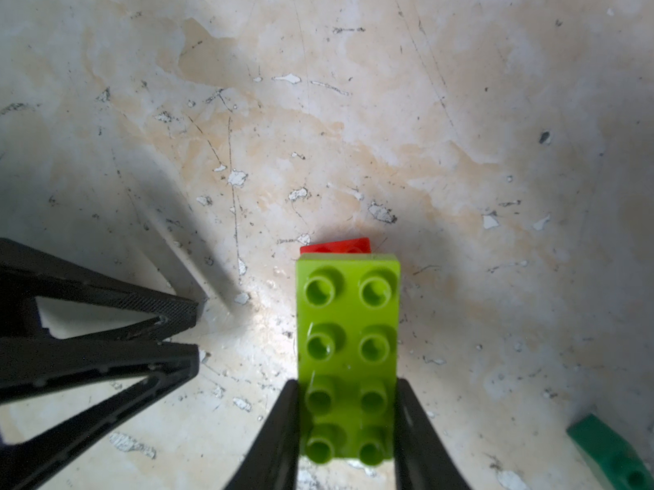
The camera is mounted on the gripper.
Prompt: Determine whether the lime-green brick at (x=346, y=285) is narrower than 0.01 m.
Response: No

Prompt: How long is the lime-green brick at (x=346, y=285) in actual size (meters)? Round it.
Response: 0.06 m

